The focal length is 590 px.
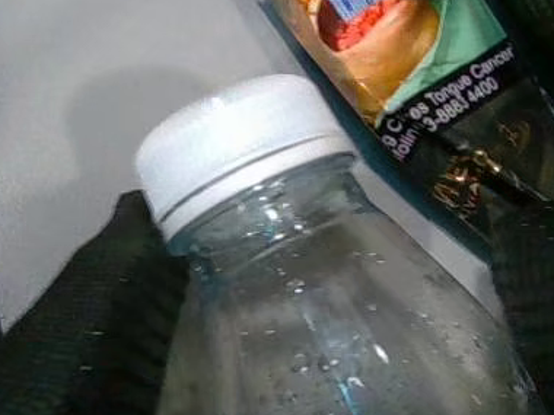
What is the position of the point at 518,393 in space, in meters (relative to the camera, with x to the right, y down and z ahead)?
(0.031, 0.024, 0.076)

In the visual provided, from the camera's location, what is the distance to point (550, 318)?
7.5 cm

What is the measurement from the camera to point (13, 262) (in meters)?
0.09

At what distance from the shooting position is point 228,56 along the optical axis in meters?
0.11

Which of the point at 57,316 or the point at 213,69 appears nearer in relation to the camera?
the point at 57,316

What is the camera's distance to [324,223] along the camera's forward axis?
8.4cm

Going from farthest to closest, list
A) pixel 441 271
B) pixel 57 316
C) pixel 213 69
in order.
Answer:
1. pixel 213 69
2. pixel 441 271
3. pixel 57 316

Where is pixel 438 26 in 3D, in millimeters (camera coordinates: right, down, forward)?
(30, -34, 107)

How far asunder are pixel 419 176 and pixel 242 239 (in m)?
0.04

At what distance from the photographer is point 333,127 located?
0.09m

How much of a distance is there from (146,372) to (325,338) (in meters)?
0.02

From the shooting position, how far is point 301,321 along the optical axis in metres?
0.08

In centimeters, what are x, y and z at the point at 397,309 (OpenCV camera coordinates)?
(1.6, 1.4, 8.0)

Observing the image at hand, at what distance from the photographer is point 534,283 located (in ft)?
0.26

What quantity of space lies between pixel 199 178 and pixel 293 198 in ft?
0.04

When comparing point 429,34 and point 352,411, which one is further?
point 429,34

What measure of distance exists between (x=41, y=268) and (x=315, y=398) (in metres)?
0.04

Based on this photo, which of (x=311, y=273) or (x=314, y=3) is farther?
(x=314, y=3)

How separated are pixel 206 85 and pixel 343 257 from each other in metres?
0.05

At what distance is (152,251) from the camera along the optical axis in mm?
82

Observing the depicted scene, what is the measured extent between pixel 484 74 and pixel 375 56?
21 millimetres

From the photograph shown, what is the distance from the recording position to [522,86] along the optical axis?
10.8cm

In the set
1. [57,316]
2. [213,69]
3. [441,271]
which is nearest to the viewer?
[57,316]
